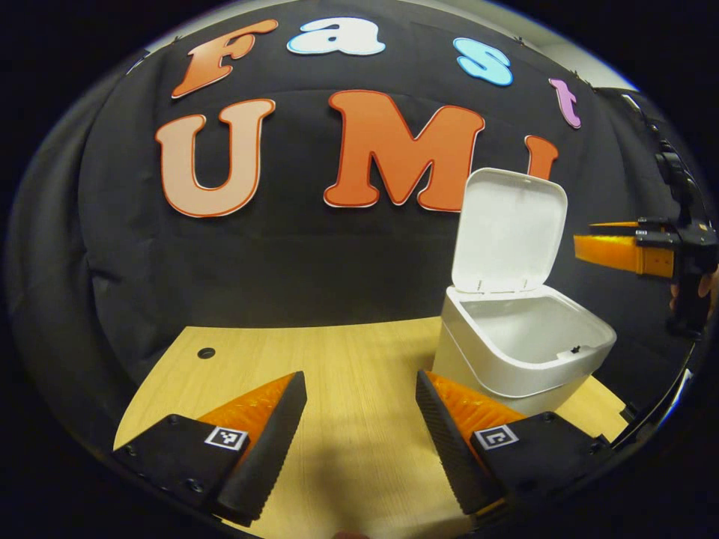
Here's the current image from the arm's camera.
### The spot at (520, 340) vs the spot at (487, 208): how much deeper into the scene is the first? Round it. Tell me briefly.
Roughly 8 centimetres.

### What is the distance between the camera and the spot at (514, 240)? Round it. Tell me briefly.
Close to 30 centimetres.

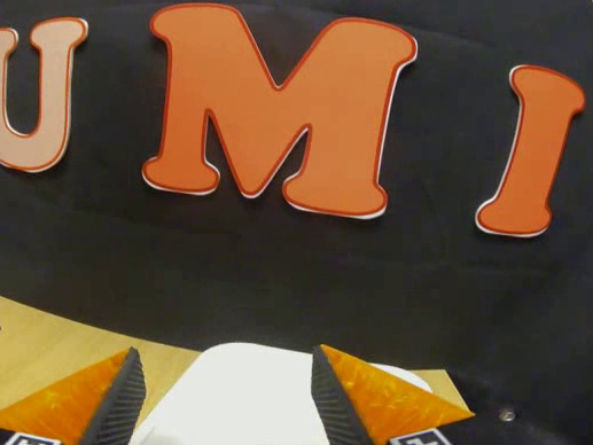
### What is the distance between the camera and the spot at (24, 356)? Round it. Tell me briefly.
Close to 51 centimetres.

